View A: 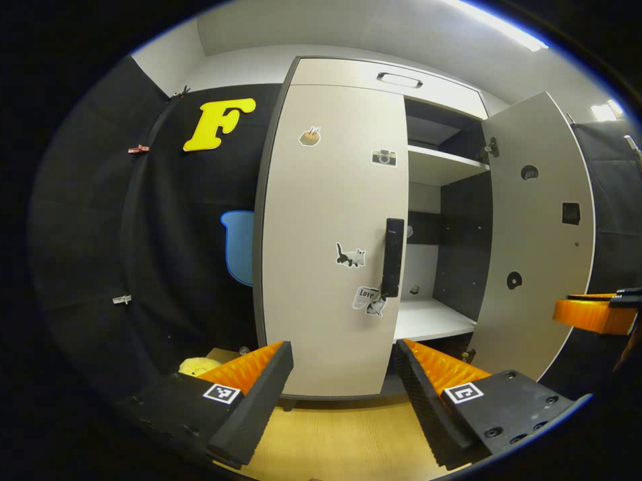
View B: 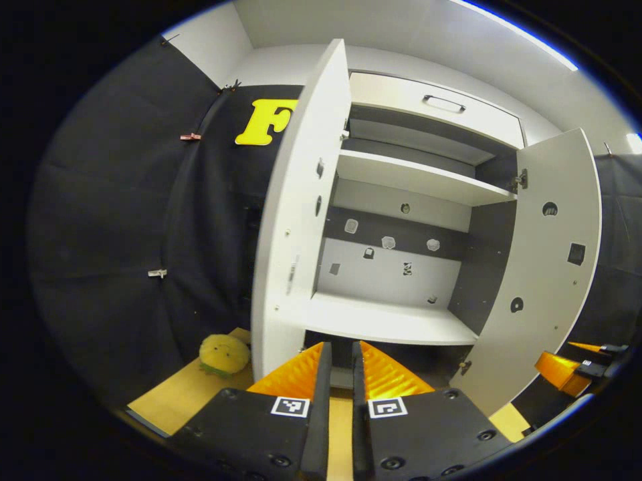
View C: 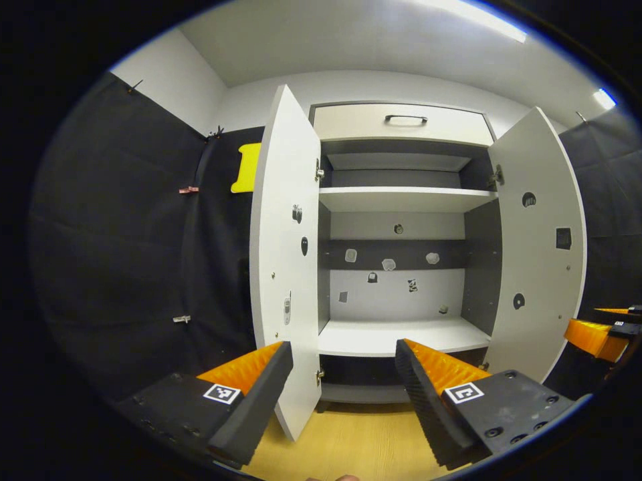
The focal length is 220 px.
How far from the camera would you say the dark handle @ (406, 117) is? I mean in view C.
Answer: 390 millimeters
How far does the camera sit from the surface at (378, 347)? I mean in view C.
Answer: 441 millimeters
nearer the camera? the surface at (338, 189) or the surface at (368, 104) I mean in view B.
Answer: the surface at (368, 104)
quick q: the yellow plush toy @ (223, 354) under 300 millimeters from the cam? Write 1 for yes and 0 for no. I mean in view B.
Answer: 0
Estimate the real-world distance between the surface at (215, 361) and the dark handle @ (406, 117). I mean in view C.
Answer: 1395 millimeters
